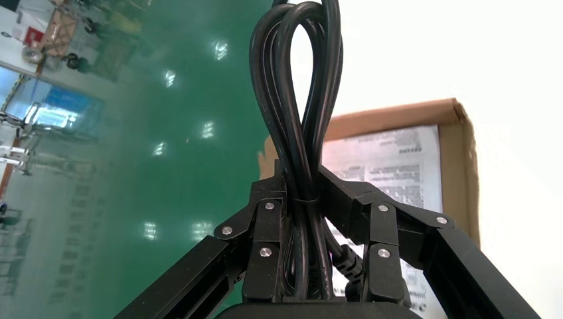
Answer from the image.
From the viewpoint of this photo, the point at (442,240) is 0.100 m away.
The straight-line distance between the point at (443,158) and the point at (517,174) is 0.060 m.
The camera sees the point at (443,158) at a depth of 0.290 m.
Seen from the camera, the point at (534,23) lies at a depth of 0.269 m.
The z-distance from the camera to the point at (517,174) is 0.254 m.
